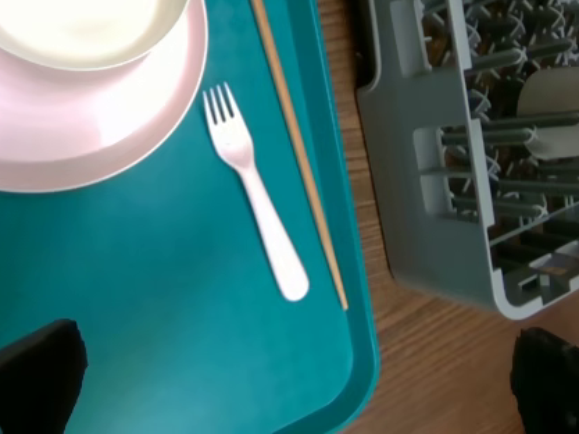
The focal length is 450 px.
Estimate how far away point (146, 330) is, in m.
0.289
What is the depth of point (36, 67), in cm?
25.2
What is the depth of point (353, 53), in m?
0.343
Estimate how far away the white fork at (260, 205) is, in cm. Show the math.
Real span ≈ 15.9 cm
Edges: (210, 89), (300, 298)
Span in the image = √((300 − 210)² + (298 − 89)²) = 228 px
Distance = focal length × real span / span in the image = 450 × 15.9 / 228 = 31.4 cm
